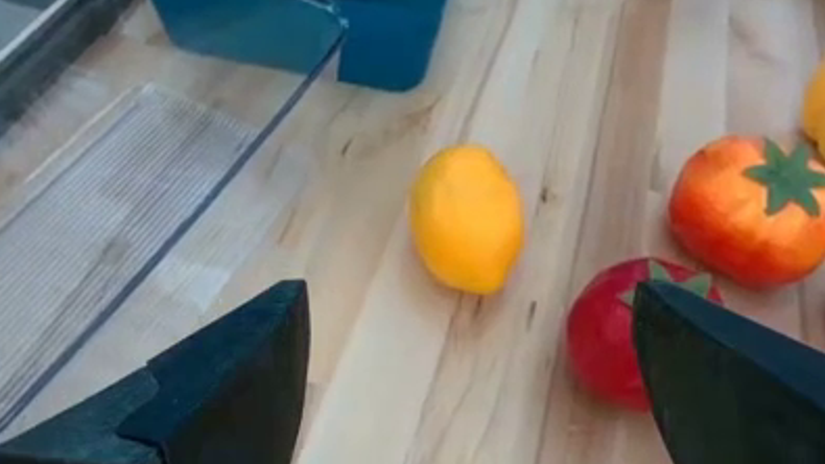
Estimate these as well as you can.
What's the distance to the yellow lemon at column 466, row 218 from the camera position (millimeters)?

316 mm

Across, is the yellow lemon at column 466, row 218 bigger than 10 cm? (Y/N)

N

